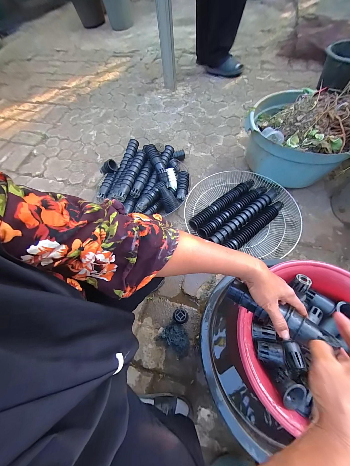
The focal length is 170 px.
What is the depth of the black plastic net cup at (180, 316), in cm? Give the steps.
Opposite edges: (180, 308), (180, 324)
Real span ≈ 5.5 cm
Apparent span = 324 - 308 = 16 px
Depth = focal length · real span / apparent span = 170 · 5.5 / 16 = 58.4 cm
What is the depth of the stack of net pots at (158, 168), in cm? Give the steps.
Opposite edges: (146, 145), (168, 186)
Real span ≈ 21.3 cm
Apparent span = √((168 - 146)² + (186 - 145)²) = 47 px
Depth = focal length · real span / apparent span = 170 · 21.3 / 47 = 77.0 cm
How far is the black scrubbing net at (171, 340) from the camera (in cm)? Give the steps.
Opposite edges: (159, 330), (187, 354)
Real span ≈ 12.1 cm
Apparent span = √((187 - 159)² + (354 - 330)²) = 37 px
Depth = focal length · real span / apparent span = 170 · 12.1 / 37 = 55.6 cm
